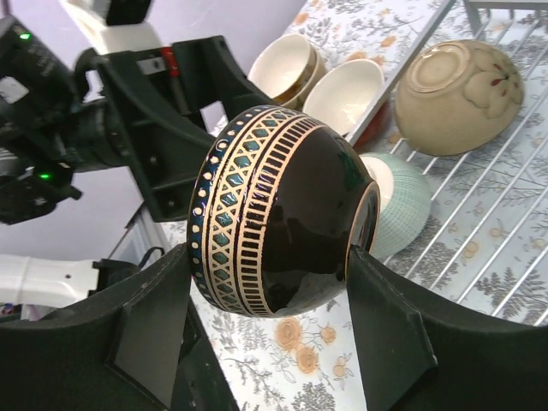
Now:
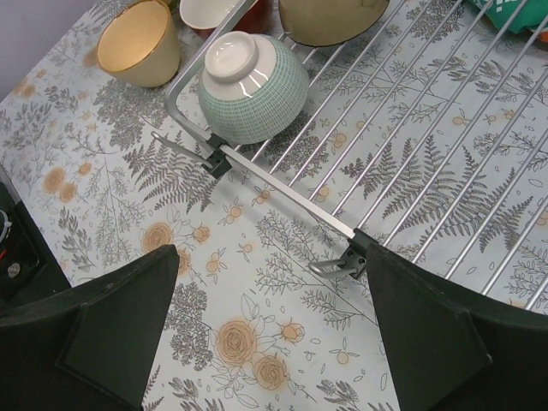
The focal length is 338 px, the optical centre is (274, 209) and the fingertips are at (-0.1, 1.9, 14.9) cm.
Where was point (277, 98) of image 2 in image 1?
[397, 223]
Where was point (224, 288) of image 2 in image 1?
[351, 396]
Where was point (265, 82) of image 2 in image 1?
[384, 209]
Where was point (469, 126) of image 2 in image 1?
out of view
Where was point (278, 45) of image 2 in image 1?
[395, 167]
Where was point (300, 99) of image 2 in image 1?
[422, 217]
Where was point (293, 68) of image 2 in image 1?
[412, 189]
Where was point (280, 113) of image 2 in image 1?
[401, 235]
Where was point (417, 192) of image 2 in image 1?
out of view
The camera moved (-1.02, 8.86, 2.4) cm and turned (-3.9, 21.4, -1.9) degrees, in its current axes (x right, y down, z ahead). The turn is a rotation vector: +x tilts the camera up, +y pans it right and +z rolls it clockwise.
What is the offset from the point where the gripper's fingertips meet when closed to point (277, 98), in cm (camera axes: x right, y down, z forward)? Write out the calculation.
In image 1: (397, 223)
Lens distortion: small
Without the rotation = (397, 223) rotated by (3.9, -21.4, 1.9) degrees = (266, 201)
Disparity in y = 201 - 98 = 103 px
Pixels from centre = 201 - 209 = -8 px
Depth = (focal length · move down - pixels from centre · move ahead) / disparity = (338 · 8.86 - (-8) · 2.4) / 103 = (2994.68 - (-19.2)) / 103 = 3013.88 / 103 = 29.3 cm
Right of the camera = (x - centre x) · depth / focal length = (277 - 274) · 29.3 / 338 = 0.3 cm
Down from the camera = (y - centre y) · depth / focal length = (98 - 209) · 29.3 / 338 = -9.6 cm
From the fingertips = (right, down, depth) - fingertips = (0.3, -9.6, 29.3) - (-0.1, 1.9, 14.9) = (0.4, -11.5, 14.4) cm
Would closing now pinch that exact spot? no
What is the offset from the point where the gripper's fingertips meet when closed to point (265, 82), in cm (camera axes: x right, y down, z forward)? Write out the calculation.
In image 1: (384, 209)
Lens distortion: small
Without the rotation = (384, 209) rotated by (3.9, -21.4, 1.9) degrees = (254, 188)
Disparity in y = 188 - 82 = 106 px
Pixels from centre = 188 - 209 = -21 px
Depth = (focal length · move down - pixels from centre · move ahead) / disparity = (338 · 8.86 - (-21) · 2.4) / 106 = (2994.68 - (-50.4)) / 106 = 3045.08 / 106 = 28.7 cm
Right of the camera = (x - centre x) · depth / focal length = (265 - 274) · 28.7 / 338 = -0.8 cm
Down from the camera = (y - centre y) · depth / focal length = (82 - 209) · 28.7 / 338 = -10.8 cm
From the fingertips = (right, down, depth) - fingertips = (-0.8, -10.8, 28.7) - (-0.1, 1.9, 14.9) = (-0.7, -12.7, 13.8) cm
Would closing now pinch that exact spot? no
